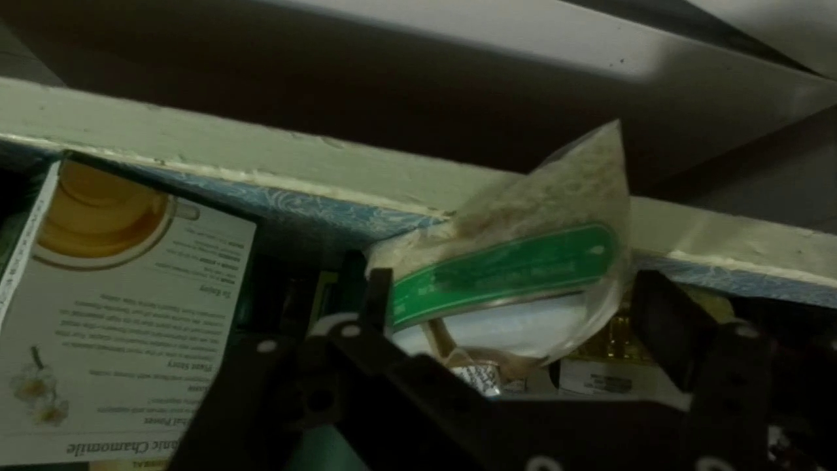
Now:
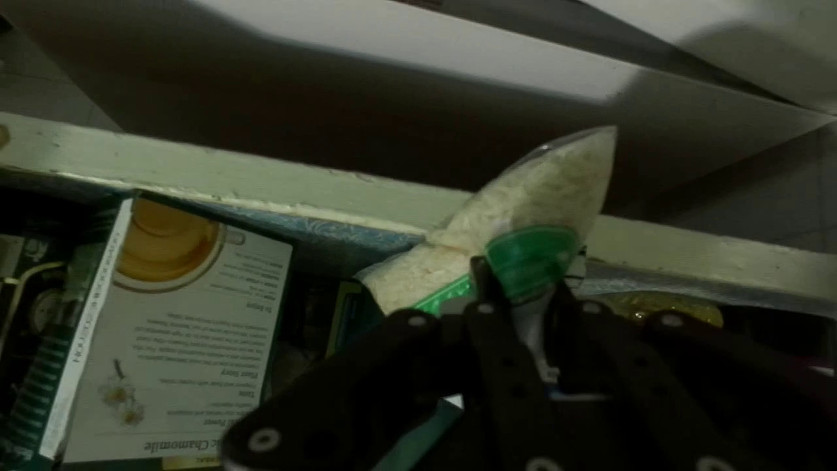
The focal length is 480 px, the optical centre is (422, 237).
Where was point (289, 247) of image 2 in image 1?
[252, 225]
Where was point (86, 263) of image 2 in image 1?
[8, 236]
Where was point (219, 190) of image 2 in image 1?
[162, 153]
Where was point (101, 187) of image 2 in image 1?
[27, 148]
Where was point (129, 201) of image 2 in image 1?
[57, 164]
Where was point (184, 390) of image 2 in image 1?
[120, 384]
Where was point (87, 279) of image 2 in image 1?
[5, 253]
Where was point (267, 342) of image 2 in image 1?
[224, 331]
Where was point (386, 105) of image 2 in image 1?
[366, 75]
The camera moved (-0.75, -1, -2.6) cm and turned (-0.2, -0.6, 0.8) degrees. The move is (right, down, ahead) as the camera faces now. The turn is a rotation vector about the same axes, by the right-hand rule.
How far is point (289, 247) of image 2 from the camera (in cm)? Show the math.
In image 1: (252, 225)
Lens distortion: small
With the camera's turn undone = (252, 225) rotated by (0.2, 0.6, -0.8) degrees = (257, 226)
Parallax in x = 257 - 289 = -32 px
Pixels from centre = 257 - 422 = -165 px
Depth = (focal length × move right - pixels from centre × move ahead) / parallax = (480 × (-0.75) - (-165) × (-2.6)) / (-32) = (-360 - 429) / (-32) = -789 / (-32) = 24.7 cm
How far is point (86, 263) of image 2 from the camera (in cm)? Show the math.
In image 1: (8, 236)
Lens distortion: small
With the camera's turn undone = (8, 236) rotated by (0.2, 0.6, -0.8) degrees = (17, 240)
Parallax in x = 17 - 86 = -69 px
Pixels from centre = 17 - 422 = -405 px
Depth = (focal length × move right - pixels from centre × move ahead) / parallax = (480 × (-0.75) - (-405) × (-2.6)) / (-69) = (-360 - 1053) / (-69) = -1413 / (-69) = 20.5 cm
